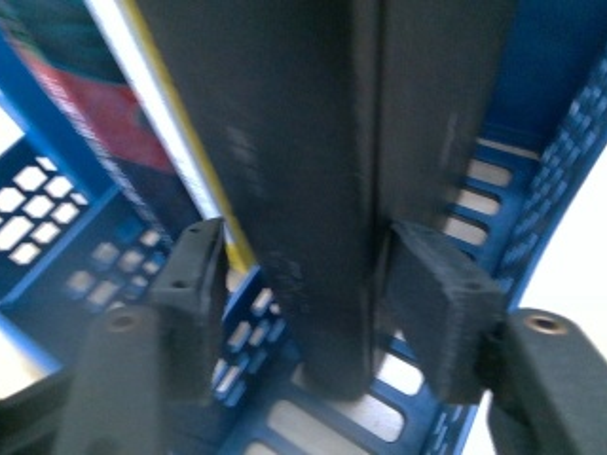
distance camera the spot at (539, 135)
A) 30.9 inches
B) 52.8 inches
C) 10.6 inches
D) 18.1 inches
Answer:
C
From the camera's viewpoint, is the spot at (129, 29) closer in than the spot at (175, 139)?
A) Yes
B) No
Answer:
A
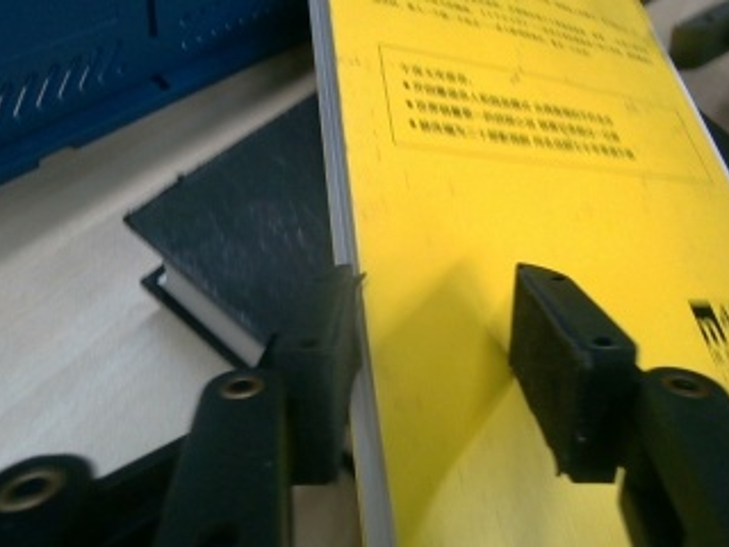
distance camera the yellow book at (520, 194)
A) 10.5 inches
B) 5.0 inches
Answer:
B
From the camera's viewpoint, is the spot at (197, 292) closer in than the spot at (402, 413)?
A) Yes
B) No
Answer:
B
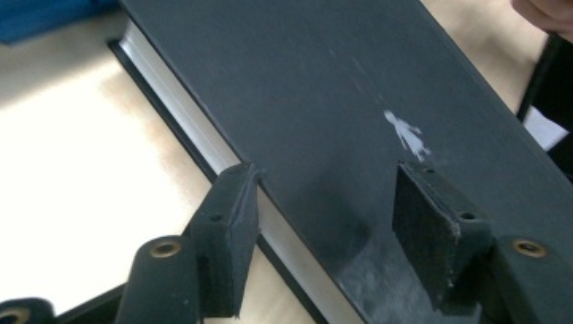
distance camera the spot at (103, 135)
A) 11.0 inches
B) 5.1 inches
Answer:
B
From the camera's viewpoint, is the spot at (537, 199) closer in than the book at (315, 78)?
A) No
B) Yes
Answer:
A
